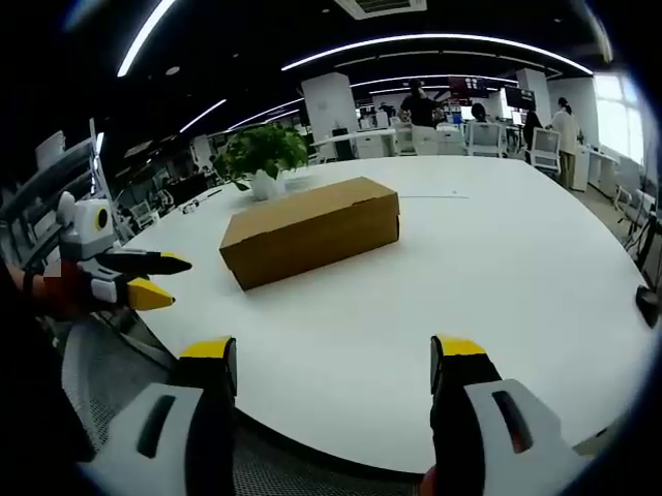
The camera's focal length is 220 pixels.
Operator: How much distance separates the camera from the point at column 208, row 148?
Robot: About 513.5 centimeters
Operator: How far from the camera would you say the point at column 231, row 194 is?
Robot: About 112.3 centimeters
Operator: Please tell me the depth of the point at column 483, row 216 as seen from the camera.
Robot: About 38.9 centimeters
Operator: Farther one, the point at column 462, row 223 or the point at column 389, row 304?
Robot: The point at column 462, row 223
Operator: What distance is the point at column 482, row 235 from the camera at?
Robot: About 33.6 centimeters
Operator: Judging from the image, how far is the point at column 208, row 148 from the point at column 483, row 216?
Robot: About 671.6 centimeters
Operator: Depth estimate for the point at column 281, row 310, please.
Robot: About 29.5 centimeters
